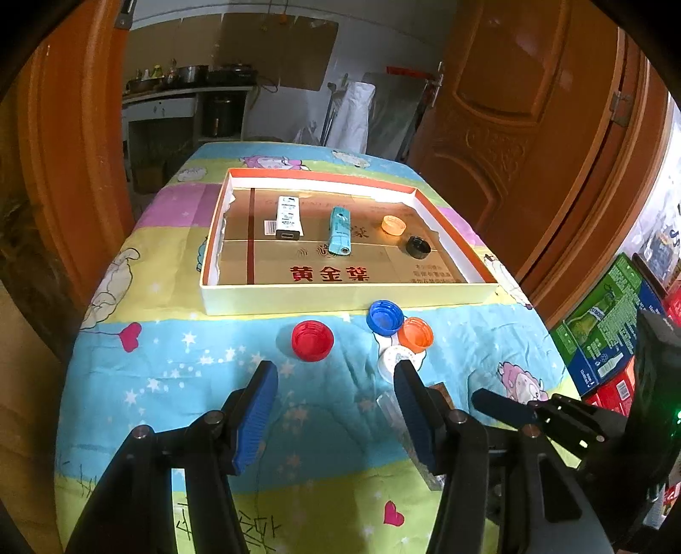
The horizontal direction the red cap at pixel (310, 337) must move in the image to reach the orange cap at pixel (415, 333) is right.
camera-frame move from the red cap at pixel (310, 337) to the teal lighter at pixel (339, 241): 2cm to the right, 9cm up and 7cm forward
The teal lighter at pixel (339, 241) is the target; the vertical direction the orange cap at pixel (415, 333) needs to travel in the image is up.
